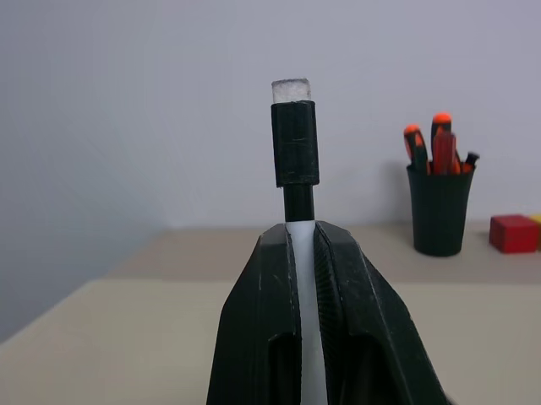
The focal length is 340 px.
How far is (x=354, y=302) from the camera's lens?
62 mm

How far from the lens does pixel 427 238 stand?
0.440m

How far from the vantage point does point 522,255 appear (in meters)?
0.418

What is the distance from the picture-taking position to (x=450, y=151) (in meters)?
0.400

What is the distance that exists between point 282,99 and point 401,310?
0.065m

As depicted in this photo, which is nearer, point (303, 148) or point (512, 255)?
point (303, 148)

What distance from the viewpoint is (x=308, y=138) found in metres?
0.097

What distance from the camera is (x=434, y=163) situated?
414 millimetres

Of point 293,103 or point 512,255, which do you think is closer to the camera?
point 293,103

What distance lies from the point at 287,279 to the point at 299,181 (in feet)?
0.120

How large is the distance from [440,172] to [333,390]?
1.327 feet

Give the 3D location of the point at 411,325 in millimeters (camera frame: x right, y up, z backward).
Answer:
(26, -22, -61)

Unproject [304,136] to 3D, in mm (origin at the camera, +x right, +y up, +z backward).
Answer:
(10, 19, -96)

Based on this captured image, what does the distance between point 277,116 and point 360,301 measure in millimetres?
58

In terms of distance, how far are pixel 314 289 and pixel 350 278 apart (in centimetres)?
2.6

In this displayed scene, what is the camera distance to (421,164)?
423mm

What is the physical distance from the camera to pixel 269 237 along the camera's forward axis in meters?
0.089

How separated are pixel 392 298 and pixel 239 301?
30mm

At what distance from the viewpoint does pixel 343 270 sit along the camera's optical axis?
0.069 metres

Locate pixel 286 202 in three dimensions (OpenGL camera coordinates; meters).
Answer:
(0.005, 0.000, -0.100)
